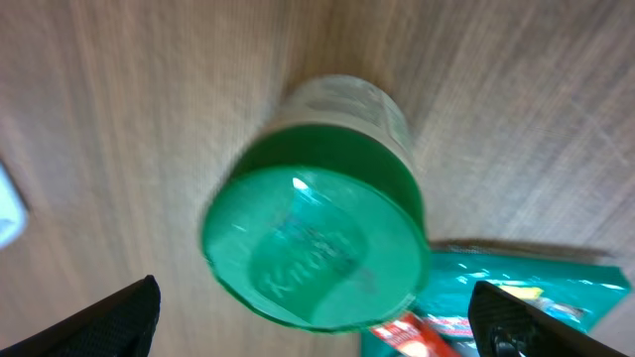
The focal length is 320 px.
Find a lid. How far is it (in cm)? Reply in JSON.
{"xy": [316, 251], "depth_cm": 8.6}
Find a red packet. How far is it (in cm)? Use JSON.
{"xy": [407, 333], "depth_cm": 19.4}
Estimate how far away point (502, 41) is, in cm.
12.7
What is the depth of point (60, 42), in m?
0.16
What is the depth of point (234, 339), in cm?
27.9
